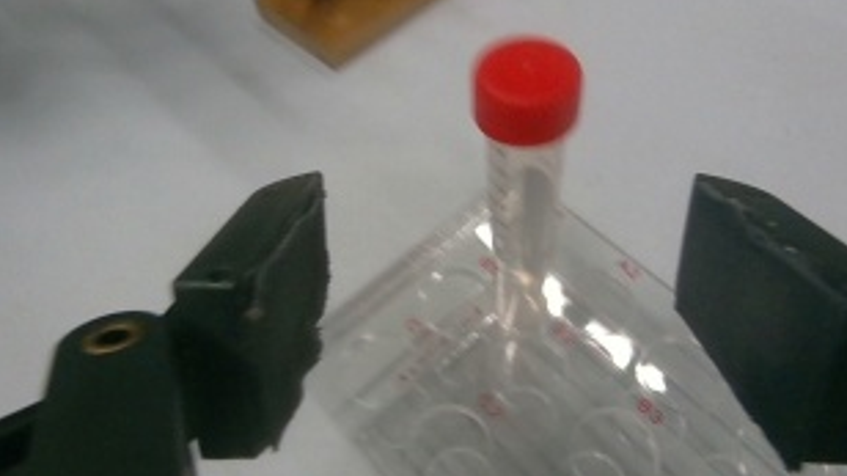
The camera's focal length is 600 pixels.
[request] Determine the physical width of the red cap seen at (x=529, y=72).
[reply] Around 0.7 inches, I'd say.
